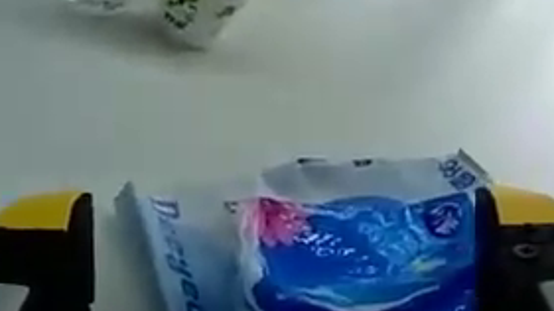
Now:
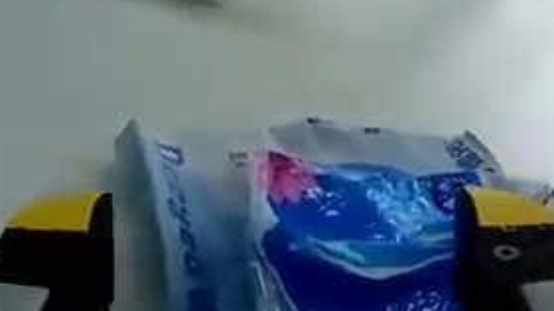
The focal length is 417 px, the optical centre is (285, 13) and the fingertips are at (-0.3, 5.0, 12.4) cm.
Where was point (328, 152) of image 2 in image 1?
[319, 190]
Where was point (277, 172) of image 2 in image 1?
[268, 217]
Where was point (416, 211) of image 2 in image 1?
[409, 240]
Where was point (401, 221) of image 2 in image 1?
[393, 252]
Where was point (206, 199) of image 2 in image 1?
[204, 249]
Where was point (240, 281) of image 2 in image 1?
out of view
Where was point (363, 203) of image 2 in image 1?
[354, 239]
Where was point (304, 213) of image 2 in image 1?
[296, 256]
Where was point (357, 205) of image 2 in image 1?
[348, 242]
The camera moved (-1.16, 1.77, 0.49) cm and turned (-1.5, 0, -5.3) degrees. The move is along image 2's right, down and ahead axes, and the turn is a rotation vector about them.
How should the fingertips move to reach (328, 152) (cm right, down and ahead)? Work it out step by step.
Same point in image 1: (319, 190)
Lens distortion: too large to triangulate
Depth ≈ 19.3 cm
Right of the camera ≈ 2.1 cm
Down from the camera ≈ 6.7 cm
Offset = (right, down, depth) − fingertips = (2.1, 6.7, 19.3) − (-0.3, 5.0, 12.4) = (2.4, 1.7, 6.9) cm
Is that point where the fingertips would close? no
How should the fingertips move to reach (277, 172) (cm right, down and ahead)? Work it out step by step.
Same point in image 1: (268, 217)
Lens distortion: too large to triangulate
Depth ≈ 15.5 cm
Right of the camera ≈ -0.3 cm
Down from the camera ≈ 6.2 cm
Offset = (right, down, depth) − fingertips = (-0.3, 6.2, 15.5) − (-0.3, 5.0, 12.4) = (0.0, 1.2, 3.1) cm
Is that point where the fingertips would close? no
